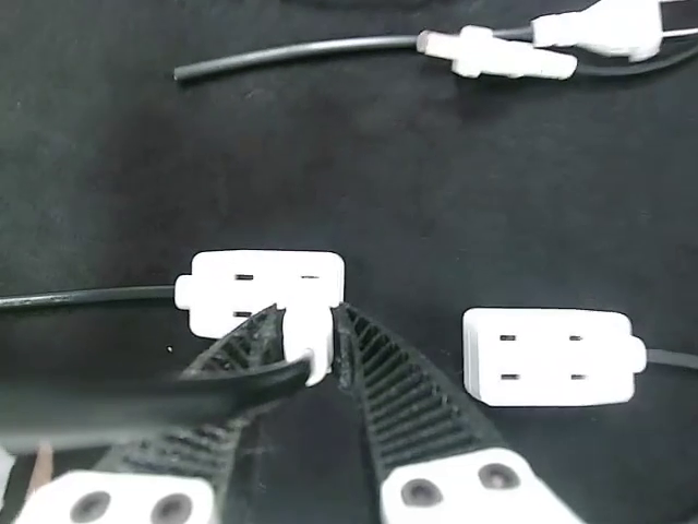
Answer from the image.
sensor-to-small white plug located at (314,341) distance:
12 cm
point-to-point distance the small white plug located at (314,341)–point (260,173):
8 cm
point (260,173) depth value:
18 cm
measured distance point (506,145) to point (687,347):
9 cm
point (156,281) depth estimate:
18 cm
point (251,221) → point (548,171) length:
11 cm
